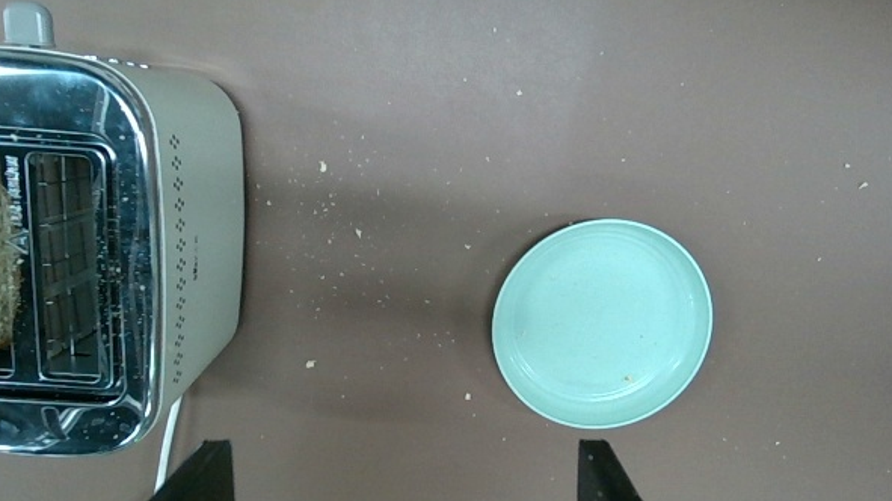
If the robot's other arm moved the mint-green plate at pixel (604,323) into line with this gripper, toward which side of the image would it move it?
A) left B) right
A
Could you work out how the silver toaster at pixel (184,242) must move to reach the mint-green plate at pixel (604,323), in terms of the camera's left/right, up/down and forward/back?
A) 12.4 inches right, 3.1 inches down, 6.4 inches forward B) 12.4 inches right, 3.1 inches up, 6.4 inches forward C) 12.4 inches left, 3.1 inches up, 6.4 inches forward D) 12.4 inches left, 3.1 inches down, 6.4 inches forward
A
